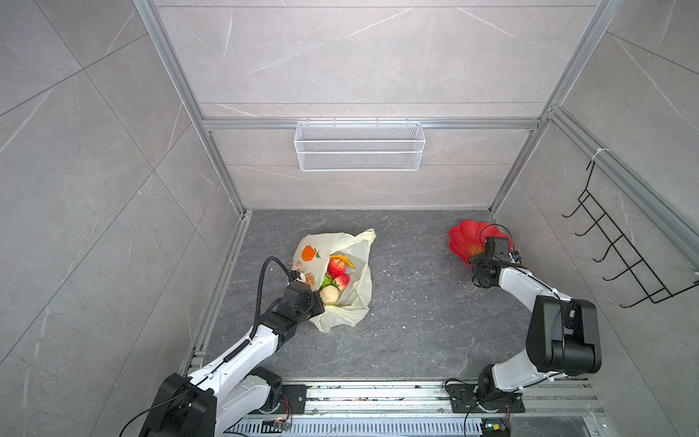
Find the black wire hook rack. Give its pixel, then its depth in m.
(609, 229), 0.720 m
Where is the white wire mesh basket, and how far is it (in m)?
(341, 149), 0.954 m
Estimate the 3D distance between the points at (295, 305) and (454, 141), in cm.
81.5
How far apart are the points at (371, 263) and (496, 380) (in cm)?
54.5
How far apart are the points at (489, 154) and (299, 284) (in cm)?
89.3
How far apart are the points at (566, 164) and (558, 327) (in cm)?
64.6
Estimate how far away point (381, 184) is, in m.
1.154
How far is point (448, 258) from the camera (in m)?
1.063
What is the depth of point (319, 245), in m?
0.881
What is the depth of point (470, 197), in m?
1.219
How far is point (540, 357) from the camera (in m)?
0.466
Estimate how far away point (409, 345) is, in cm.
85.3
